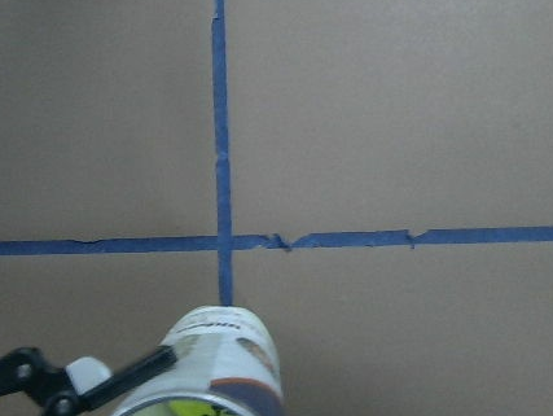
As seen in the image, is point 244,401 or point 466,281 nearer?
point 244,401

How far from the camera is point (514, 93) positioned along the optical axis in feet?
1.38

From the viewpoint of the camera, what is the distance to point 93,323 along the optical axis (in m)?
0.41

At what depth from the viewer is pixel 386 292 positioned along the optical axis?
0.41 metres

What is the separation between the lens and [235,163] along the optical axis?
0.42 metres

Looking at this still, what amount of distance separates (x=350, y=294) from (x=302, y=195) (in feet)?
0.25

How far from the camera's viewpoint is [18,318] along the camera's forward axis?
1.341 feet

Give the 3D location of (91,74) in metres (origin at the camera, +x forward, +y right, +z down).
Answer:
(0.425, -0.134, -0.097)

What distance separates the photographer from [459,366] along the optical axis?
40.3 centimetres

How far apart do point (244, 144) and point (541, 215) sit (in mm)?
206

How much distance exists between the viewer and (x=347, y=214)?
1.357ft

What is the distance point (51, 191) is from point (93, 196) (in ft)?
0.10

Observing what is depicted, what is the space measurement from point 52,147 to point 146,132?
0.07 meters

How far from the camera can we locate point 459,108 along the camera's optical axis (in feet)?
1.38

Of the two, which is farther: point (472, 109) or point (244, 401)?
point (472, 109)

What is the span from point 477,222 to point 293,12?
7.64 inches

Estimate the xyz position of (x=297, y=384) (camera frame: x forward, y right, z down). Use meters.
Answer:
(0.403, 0.014, 0.117)

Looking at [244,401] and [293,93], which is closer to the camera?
[244,401]

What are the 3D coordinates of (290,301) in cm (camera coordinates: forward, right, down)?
(40.8, 0.9, 6.3)

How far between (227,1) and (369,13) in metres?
0.10

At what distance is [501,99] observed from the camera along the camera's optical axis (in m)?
0.42
